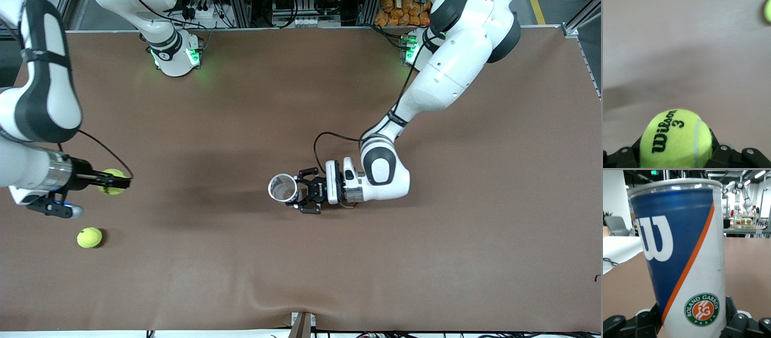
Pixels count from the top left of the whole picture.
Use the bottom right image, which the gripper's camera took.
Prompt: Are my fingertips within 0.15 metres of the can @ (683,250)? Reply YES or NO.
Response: YES

